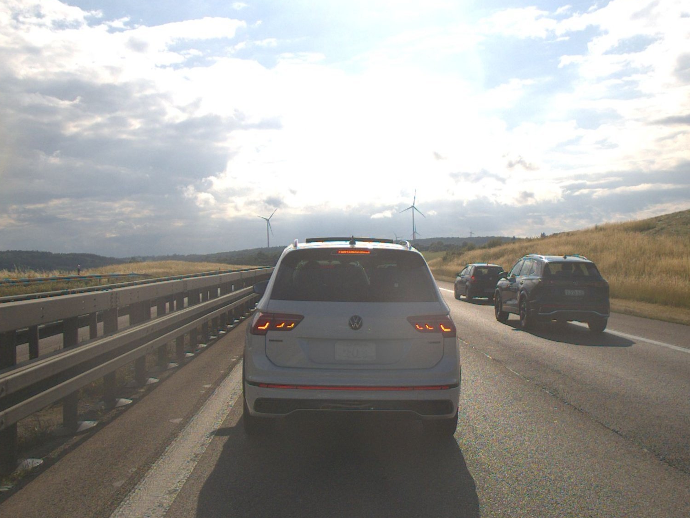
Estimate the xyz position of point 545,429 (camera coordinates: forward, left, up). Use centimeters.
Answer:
(668, -180, -146)

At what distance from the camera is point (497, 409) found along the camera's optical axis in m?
7.54

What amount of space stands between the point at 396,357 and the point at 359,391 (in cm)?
46

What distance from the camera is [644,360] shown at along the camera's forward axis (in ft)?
38.0

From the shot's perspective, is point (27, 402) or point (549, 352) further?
point (549, 352)

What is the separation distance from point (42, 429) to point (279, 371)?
2809 mm

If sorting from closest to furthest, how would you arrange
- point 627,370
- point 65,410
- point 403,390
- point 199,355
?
point 403,390 < point 65,410 < point 627,370 < point 199,355

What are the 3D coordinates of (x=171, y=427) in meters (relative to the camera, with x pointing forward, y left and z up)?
(6.65, 1.57, -1.44)

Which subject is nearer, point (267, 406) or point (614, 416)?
point (267, 406)

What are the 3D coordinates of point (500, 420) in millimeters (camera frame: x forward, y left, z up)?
(6868, -1442, -1430)

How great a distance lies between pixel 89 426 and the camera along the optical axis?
7042mm

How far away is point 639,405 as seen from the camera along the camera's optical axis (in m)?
7.95

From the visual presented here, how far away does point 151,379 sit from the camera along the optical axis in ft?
32.0

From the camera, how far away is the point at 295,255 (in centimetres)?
580

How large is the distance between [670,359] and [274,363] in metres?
8.52

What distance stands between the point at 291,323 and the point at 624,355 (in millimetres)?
8514

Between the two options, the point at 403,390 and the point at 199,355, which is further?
the point at 199,355

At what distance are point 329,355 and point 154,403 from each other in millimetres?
3200

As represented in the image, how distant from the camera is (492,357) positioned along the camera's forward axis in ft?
38.6

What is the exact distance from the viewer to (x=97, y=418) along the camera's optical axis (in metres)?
7.75

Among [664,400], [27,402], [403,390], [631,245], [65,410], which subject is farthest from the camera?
[631,245]

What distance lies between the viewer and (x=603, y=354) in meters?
12.2

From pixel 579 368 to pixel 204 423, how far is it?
5970 millimetres
